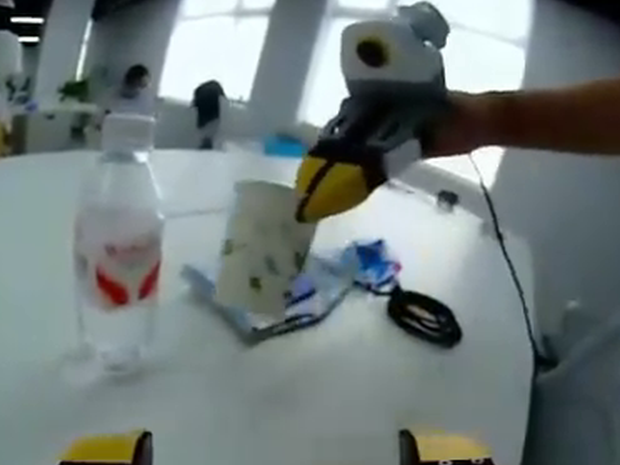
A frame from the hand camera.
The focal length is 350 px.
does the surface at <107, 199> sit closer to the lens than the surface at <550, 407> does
Yes.
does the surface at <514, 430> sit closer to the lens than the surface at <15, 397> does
No.
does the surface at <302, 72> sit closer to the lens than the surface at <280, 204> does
No.
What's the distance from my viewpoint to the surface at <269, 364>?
28.1 centimetres.
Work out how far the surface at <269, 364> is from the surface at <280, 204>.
14.3 centimetres.
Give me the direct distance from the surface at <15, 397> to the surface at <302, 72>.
325.7 centimetres.
